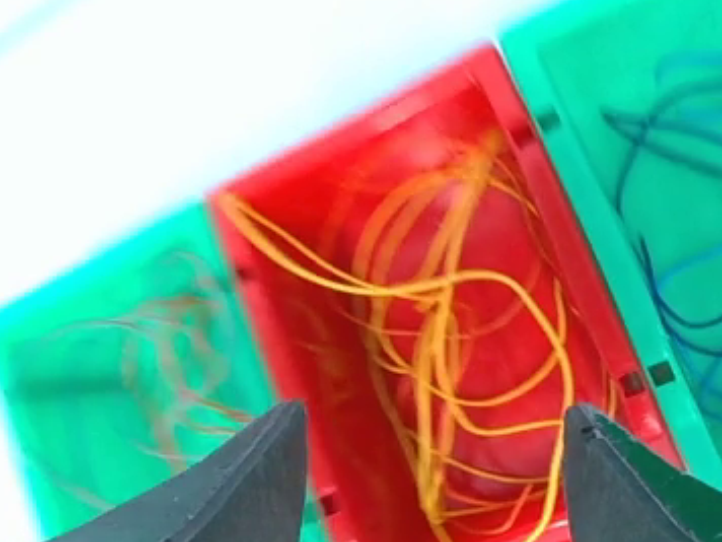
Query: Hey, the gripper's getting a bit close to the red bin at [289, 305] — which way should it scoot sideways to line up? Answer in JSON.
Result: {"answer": "left"}
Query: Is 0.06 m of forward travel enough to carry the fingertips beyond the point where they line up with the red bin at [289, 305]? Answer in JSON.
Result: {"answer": false}
